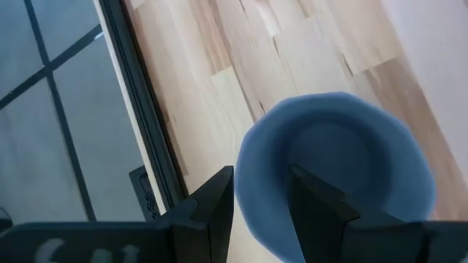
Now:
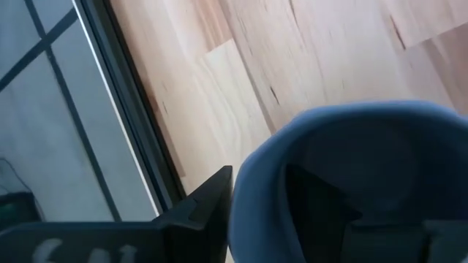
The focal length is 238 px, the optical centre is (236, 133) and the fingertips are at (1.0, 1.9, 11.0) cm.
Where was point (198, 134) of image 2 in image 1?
[201, 140]
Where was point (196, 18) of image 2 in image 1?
[204, 51]
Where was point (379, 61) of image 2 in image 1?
[335, 84]
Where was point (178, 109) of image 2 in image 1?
[186, 119]
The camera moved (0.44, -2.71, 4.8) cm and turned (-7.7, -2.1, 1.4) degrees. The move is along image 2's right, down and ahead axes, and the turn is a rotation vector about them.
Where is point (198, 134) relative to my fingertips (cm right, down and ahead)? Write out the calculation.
Same point in image 1: (201, 140)
Lens distortion: small
Corrected for the turn = (201, 140) rotated by (7.7, 2.1, -1.4) degrees = (210, 109)
Disparity in y = 109 − 134 = -25 px
Pixels from centre = 109 − 133 = -24 px
Depth = (focal length × move down − pixels from centre × move ahead) ÷ disparity = (238 × (-2.71) − (-24) × 4.8) ÷ (-25) = (-644.98 − (-115.2)) ÷ (-25) = -529.78 ÷ (-25) = 21.2 cm
Right of the camera = (x − centre x) × depth ÷ focal length = (198 − 236) × 21.2 ÷ 238 = -3.4 cm
Down from the camera = (y − centre y) × depth ÷ focal length = (134 − 133) × 21.2 ÷ 238 = 0.1 cm
Offset = (right, down, depth) − fingertips = (-3.4, 0.1, 21.2) − (1.0, 1.9, 11.0) = (-4.4, -1.8, 10.2) cm
Between the fingers? no
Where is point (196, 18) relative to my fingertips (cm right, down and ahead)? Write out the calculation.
Same point in image 1: (204, 51)
Lens distortion: small
Corrected for the turn = (204, 51) rotated by (7.7, 2.1, -1.4) degrees = (209, 14)
Disparity in x = 209 − 196 = 13 px
Pixels from centre = 209 − 236 = -27 px
Depth = (focal length × move right − pixels from centre × move ahead) ÷ disparity = (238 × 0.44 − (-27) × 4.8) ÷ 13 = (104.72 − (-129.6)) ÷ 13 = 234.32 ÷ 13 = 18.0 cm
Right of the camera ≈ -3.1 cm
Down from the camera ≈ -8.9 cm
Offset = (right, down, depth) − fingertips = (-3.1, -8.9, 18.0) − (1.0, 1.9, 11.0) = (-4.1, -10.8, 7.0) cm
Between the fingers? no
